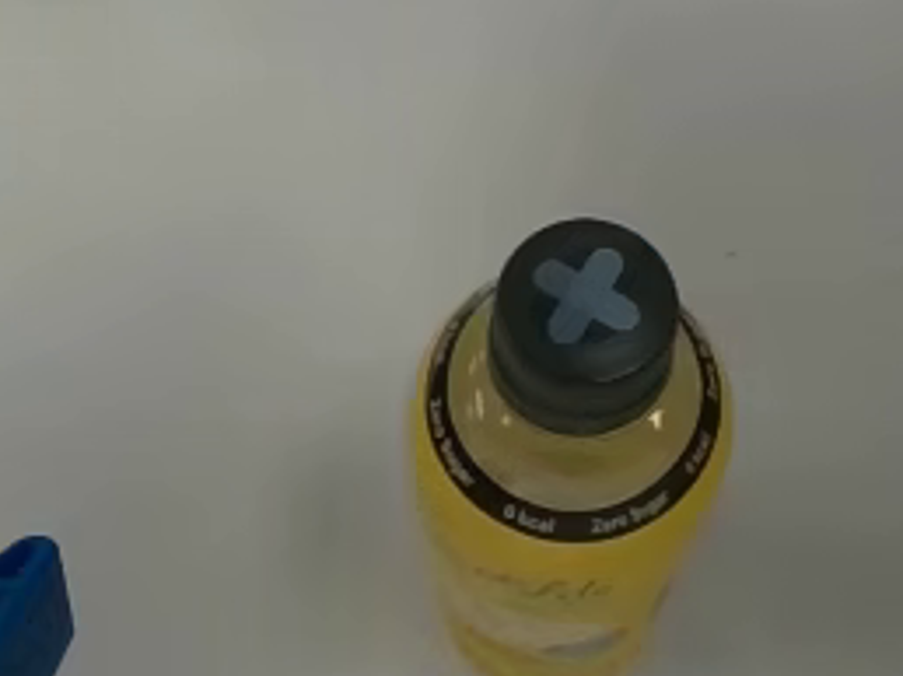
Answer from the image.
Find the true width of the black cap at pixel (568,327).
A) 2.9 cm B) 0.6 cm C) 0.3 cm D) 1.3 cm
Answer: A
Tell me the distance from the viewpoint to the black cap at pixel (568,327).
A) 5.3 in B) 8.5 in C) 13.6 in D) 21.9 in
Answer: B
